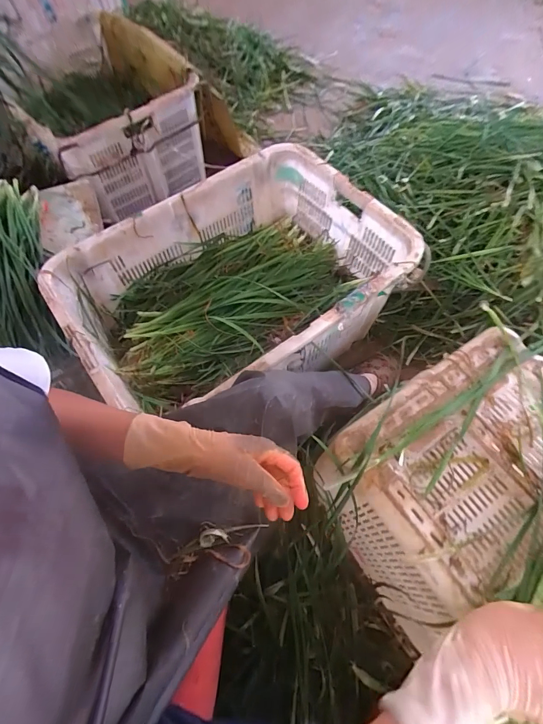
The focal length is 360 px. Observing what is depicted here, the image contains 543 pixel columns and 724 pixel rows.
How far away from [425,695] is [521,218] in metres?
0.99

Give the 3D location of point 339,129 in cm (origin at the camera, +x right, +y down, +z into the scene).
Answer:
(28.7, -97.4, 149.7)

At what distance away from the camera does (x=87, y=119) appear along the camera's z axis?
1.13 meters

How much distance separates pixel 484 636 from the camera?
29.9cm

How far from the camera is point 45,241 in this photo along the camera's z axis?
0.84 metres

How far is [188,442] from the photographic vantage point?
14.44 inches

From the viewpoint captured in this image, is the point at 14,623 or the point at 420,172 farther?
the point at 420,172

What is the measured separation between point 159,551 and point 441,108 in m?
1.88

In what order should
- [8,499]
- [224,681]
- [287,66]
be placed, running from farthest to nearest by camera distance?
[287,66] → [224,681] → [8,499]

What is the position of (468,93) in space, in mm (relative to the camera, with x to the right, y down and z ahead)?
(927, -1265, 1682)

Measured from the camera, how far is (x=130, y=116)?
0.93m

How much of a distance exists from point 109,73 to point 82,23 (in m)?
0.14

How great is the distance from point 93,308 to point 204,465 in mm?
643

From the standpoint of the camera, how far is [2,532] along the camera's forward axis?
0.24 meters

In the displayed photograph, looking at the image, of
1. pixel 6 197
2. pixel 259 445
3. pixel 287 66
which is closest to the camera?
pixel 259 445

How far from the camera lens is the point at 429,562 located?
1.537ft

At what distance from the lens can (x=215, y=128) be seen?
1.23m

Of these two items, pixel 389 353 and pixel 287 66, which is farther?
pixel 287 66

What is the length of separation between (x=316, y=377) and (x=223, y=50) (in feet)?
5.07

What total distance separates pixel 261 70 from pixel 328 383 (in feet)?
4.83

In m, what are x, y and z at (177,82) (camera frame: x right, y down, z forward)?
(-0.266, -0.789, 1.009)

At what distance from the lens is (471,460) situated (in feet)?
1.75

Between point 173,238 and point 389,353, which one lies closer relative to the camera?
point 173,238
